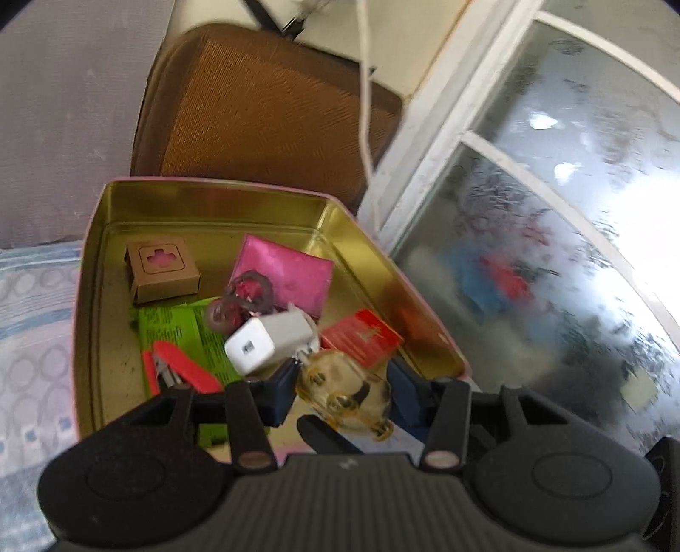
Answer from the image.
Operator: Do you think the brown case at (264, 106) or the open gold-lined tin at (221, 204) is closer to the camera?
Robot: the brown case
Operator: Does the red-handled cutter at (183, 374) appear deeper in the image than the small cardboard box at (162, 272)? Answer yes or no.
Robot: no
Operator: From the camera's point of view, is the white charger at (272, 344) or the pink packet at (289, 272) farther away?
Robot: the pink packet
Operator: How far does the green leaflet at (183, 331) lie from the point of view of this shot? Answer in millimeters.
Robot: 218 millimeters
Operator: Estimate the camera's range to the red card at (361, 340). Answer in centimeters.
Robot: 30.6 centimeters
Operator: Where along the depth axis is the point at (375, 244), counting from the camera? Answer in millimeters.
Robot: 373 millimeters
